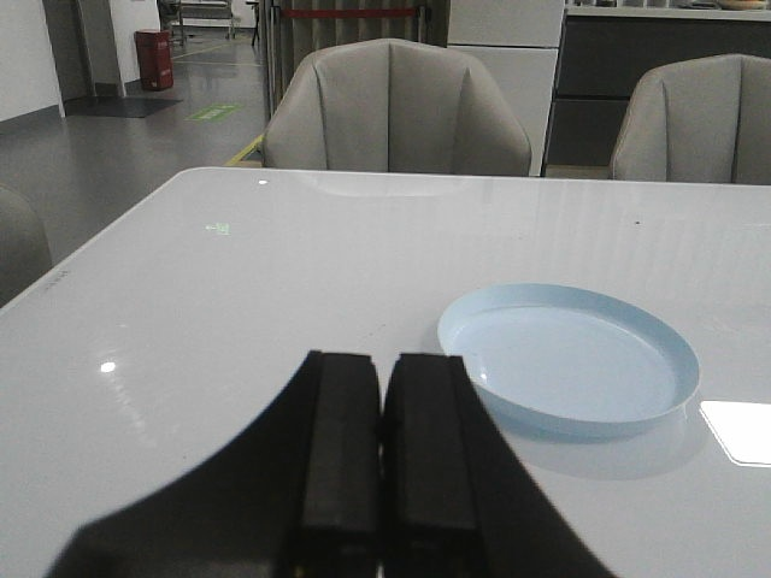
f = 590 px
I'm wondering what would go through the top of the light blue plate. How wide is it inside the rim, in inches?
7.4
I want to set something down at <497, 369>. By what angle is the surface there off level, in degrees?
0
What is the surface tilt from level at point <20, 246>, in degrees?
80
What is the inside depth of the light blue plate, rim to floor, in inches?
0.6
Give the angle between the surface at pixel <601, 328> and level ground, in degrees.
0
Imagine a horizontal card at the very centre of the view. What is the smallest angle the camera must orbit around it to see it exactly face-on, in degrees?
63
